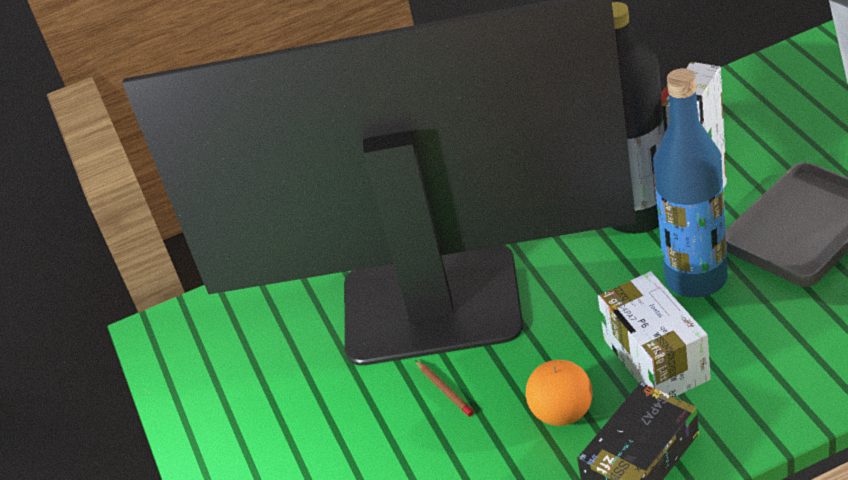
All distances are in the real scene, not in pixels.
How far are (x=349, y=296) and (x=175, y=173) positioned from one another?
0.999ft

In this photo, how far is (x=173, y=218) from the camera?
3.309 meters

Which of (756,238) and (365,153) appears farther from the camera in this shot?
(756,238)

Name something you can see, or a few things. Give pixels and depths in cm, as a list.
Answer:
- bottle [690,196]: 156.8 cm
- tray [795,226]: 172.9 cm

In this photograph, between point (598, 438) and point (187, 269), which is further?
point (187, 269)

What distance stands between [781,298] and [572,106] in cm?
35.2

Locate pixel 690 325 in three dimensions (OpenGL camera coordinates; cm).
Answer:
(29.4, -9.4, -154.3)

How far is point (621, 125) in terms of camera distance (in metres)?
1.566

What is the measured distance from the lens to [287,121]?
154.1cm

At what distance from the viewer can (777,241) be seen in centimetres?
171.5

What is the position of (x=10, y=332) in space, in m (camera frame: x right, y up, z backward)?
(-0.945, -0.211, -3.199)

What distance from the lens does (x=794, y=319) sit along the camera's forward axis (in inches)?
63.89

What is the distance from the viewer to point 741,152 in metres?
1.852

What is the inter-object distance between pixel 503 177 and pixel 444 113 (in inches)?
4.59

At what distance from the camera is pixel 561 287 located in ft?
5.676

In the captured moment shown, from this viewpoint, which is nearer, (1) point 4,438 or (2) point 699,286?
(2) point 699,286

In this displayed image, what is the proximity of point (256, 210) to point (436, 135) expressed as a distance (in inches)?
9.15

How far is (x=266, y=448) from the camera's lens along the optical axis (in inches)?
64.05
